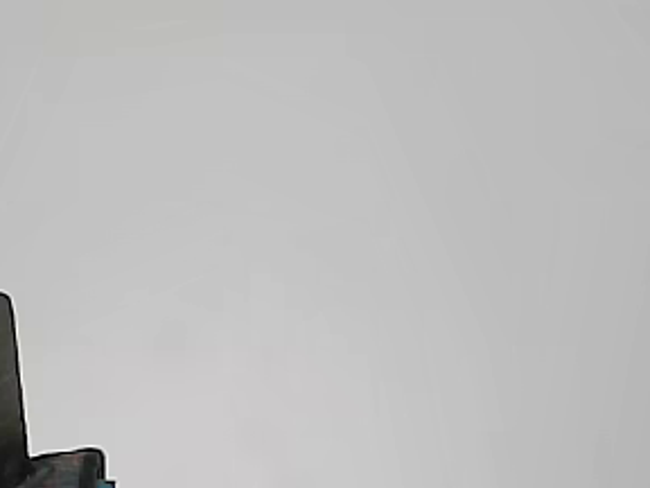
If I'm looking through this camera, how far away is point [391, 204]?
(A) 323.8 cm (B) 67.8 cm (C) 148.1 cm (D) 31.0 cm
D
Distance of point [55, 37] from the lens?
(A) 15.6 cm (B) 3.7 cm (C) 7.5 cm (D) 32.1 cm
D
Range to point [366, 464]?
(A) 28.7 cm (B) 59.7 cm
A
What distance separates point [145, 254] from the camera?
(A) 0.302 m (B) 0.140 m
A
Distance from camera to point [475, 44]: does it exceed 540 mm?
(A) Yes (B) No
B
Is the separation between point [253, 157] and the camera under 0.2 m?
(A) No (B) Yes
A
